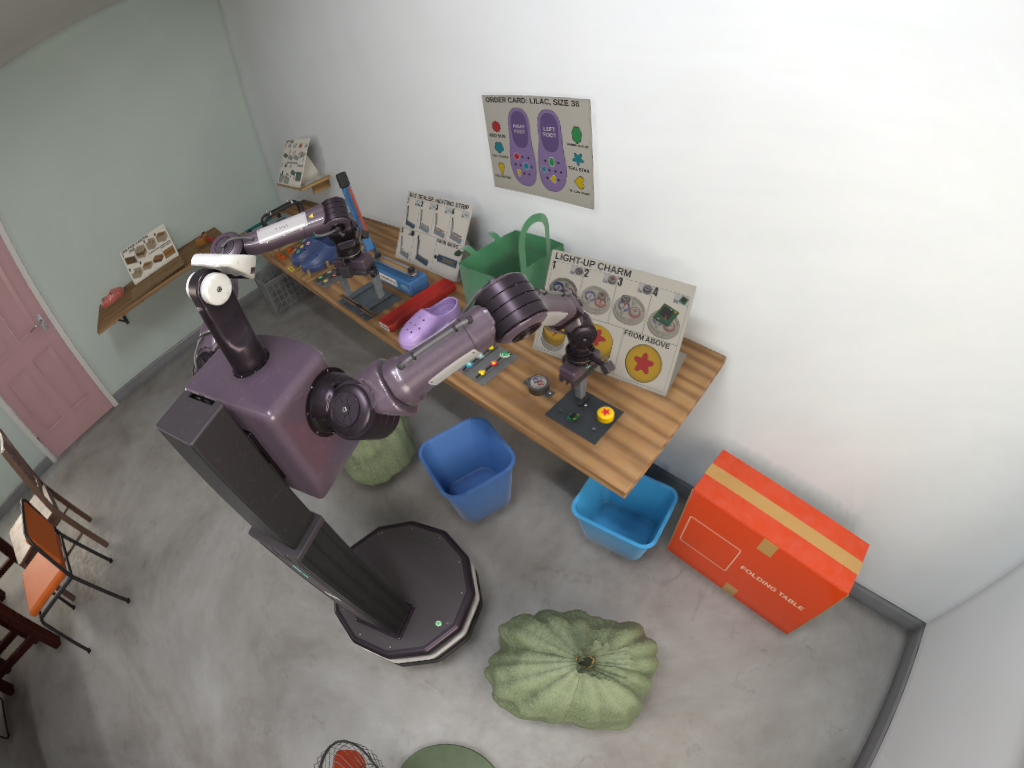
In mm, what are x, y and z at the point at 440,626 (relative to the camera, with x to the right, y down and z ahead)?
(-229, 778, 1266)

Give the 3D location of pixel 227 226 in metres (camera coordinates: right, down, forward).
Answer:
(-2.335, -1.293, 2.964)

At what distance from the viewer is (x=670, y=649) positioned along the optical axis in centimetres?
133.1

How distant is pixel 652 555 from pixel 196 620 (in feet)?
6.84

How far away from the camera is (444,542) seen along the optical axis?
1.49 meters

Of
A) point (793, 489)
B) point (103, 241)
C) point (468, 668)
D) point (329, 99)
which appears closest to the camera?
point (793, 489)

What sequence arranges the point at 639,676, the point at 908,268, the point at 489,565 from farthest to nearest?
1. the point at 489,565
2. the point at 639,676
3. the point at 908,268

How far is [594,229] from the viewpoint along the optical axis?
129.5cm

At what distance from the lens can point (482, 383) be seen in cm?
124.2

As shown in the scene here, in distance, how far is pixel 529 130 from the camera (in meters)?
1.21

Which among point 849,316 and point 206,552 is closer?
point 849,316

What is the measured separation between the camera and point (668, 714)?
3.809 ft

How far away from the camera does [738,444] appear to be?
4.520 feet

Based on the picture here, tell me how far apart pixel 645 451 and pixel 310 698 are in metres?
1.54

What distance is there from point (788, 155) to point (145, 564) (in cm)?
316.1

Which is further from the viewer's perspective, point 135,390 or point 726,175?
point 135,390

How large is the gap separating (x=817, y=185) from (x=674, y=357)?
22.29 inches

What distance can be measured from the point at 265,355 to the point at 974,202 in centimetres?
141.2

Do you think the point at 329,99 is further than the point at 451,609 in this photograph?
Yes

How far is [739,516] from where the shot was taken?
1.18 metres

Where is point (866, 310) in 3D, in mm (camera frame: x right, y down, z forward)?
(841, -174, 807)

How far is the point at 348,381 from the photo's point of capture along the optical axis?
69.3 cm

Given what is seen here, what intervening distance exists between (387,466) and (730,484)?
1.43 m
